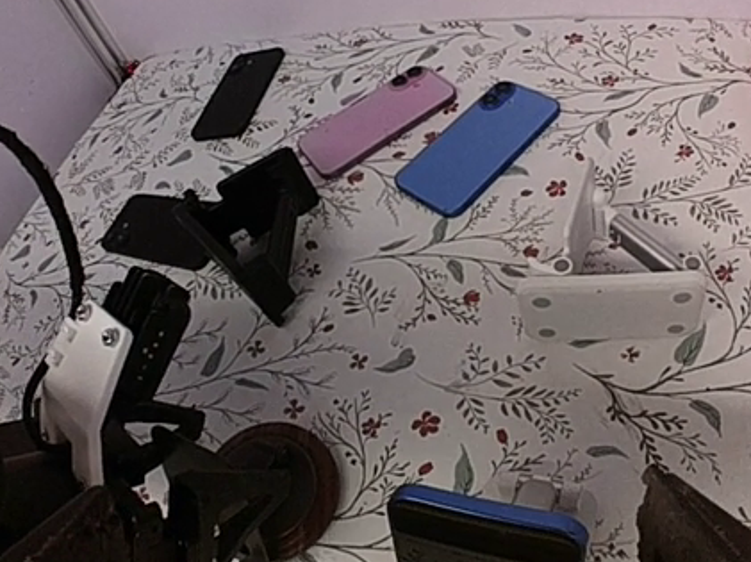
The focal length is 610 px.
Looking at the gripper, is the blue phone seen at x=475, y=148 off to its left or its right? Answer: right
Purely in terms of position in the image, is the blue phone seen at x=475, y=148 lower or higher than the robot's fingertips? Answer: higher
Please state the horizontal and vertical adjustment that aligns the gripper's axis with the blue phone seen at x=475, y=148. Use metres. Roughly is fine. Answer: right by 0.08; down by 0.07
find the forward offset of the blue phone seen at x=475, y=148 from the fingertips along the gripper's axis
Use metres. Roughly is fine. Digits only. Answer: 0.40
